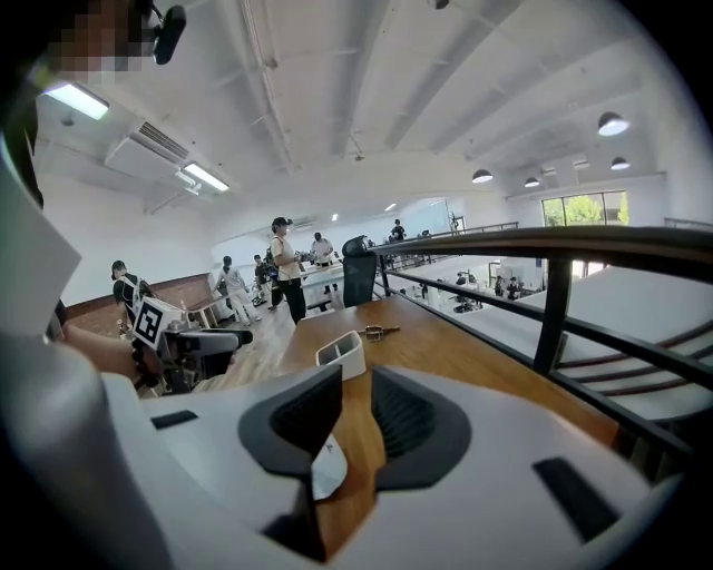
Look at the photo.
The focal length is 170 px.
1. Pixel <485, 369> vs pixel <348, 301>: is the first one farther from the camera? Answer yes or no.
no
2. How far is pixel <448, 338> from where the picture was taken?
0.45 metres
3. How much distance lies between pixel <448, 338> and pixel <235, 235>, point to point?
4.81 metres
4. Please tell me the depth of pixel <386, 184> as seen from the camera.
4.04 metres
